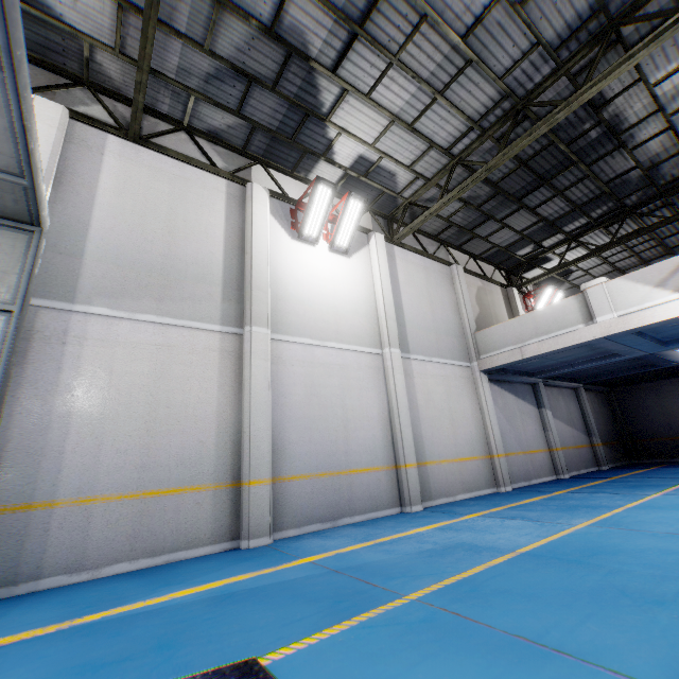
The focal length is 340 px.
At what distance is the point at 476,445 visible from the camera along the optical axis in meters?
10.6

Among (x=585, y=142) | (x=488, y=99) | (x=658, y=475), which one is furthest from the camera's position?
(x=658, y=475)

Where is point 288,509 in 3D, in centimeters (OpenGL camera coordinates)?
(-101, -334, -666)

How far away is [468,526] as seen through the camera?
614 centimetres

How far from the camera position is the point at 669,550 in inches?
160

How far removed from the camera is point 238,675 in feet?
7.41

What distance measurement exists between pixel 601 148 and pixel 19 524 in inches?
599

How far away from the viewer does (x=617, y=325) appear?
862 centimetres

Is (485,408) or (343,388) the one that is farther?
(485,408)

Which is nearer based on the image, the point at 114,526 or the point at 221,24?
the point at 114,526

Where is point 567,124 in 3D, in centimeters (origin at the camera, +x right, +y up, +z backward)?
(602, 568, -898)

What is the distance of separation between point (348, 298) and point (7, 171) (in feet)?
23.2

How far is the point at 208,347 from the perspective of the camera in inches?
267

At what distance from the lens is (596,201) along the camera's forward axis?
1196 centimetres

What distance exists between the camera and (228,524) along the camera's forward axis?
5.98m

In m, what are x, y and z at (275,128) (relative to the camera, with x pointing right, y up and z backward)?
(-1.60, 5.24, -8.45)

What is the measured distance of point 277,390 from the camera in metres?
7.33

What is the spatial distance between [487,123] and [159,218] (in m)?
8.33

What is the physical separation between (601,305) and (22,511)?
1247 centimetres

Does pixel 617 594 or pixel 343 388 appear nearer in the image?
pixel 617 594

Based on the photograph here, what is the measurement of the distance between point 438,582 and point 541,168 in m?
11.5

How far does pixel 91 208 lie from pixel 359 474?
25.2ft

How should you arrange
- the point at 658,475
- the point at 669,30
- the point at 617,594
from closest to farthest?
1. the point at 617,594
2. the point at 669,30
3. the point at 658,475
